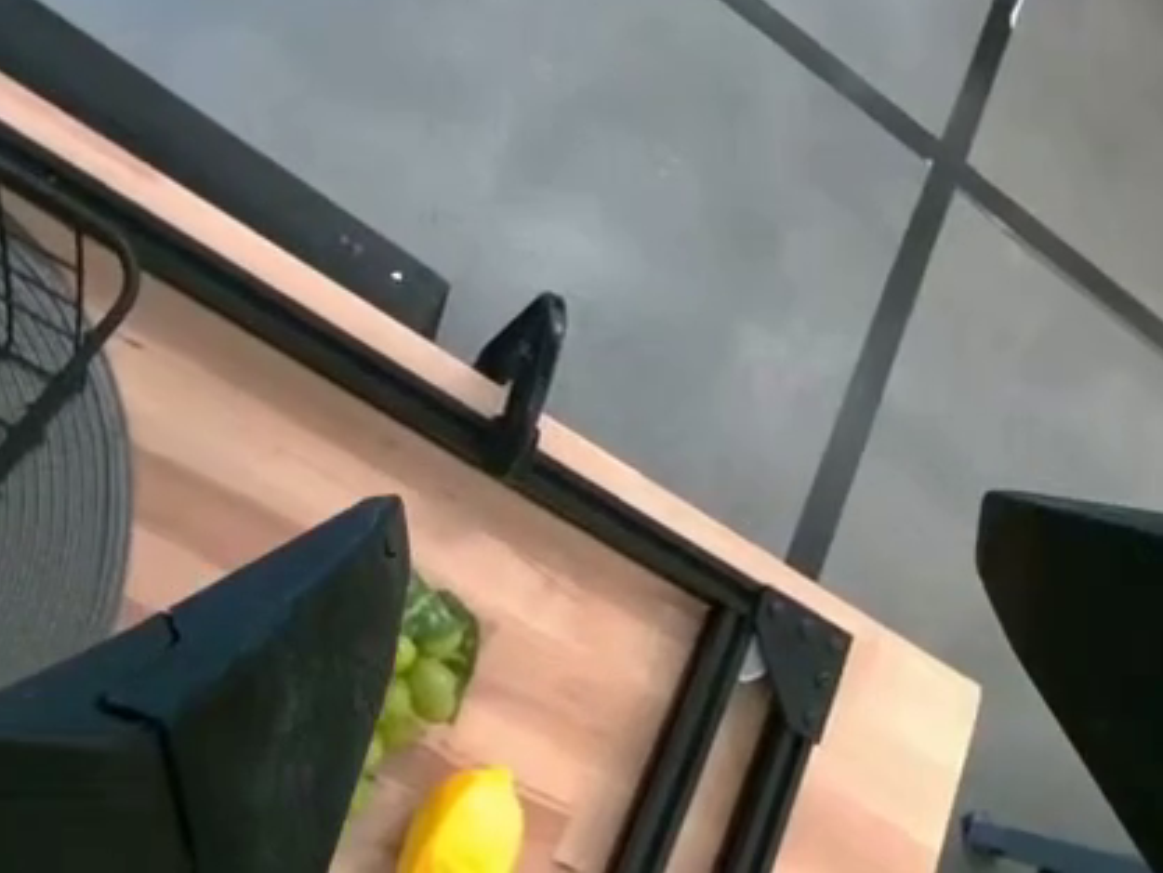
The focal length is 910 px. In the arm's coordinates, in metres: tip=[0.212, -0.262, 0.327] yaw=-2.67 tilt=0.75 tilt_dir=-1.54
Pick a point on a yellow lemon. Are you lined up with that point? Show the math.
Yellow lemon: at (464, 838)
Where the gripper would land if it went straight down: (356, 625)
Offset right in the image ≈ 0.046 m
Offset up in the image ≈ -0.085 m
Image right, in the arm's axes = (cos(yaw), sin(yaw)) = (cos(-2.67), sin(-2.67)) = (-0.891, -0.454)
Image up, in the arm's axes = (-sin(yaw), cos(yaw)) = (0.454, -0.891)
Move = offset right × image right + offset up × image up = 0.046 × (-0.891, -0.454) + (-0.085) × (0.454, -0.891) = (-0.080, 0.055) m
New position = tip + move = (0.212, -0.262) + (-0.080, 0.055) = (0.132, -0.207) m
Distance to move = √((-0.080)² + 0.055²) = 0.097 m
Lined up (within 0.02 m)? 0.097 ≥ 0.02, so no
